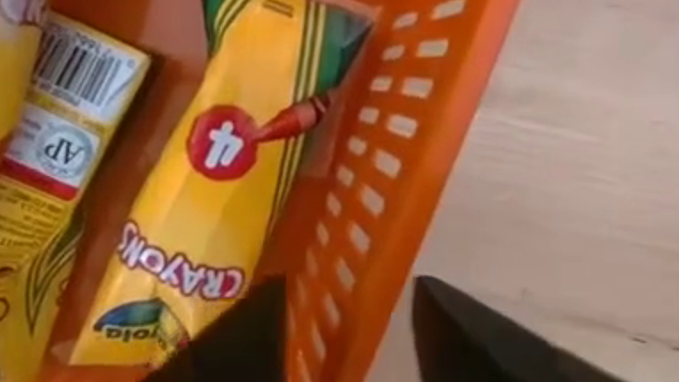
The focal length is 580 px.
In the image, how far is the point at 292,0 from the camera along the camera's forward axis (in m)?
0.114

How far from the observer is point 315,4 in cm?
11.5

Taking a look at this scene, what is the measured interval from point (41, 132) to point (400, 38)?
0.236 feet

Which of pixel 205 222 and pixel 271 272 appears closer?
pixel 205 222

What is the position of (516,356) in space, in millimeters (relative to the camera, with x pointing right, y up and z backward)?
(22, -21, -74)

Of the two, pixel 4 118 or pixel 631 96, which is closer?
pixel 4 118

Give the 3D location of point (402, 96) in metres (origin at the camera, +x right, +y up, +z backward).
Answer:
(0.011, 0.017, -0.105)

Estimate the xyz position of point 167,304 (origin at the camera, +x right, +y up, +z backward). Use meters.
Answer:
(-0.035, -0.023, -0.114)

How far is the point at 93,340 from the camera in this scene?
4.49 inches

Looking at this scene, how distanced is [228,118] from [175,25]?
35 mm

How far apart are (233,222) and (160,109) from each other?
0.037 meters

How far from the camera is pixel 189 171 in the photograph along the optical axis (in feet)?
0.365

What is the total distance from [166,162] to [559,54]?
0.307ft

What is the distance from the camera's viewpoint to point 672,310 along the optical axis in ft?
0.493

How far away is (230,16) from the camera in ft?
0.364

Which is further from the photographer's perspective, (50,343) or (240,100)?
(50,343)

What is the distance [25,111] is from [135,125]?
29mm

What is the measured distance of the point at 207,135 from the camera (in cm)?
11.0

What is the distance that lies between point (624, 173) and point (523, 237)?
28 mm

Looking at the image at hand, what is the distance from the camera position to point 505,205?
144 mm

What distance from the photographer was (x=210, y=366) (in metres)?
0.068
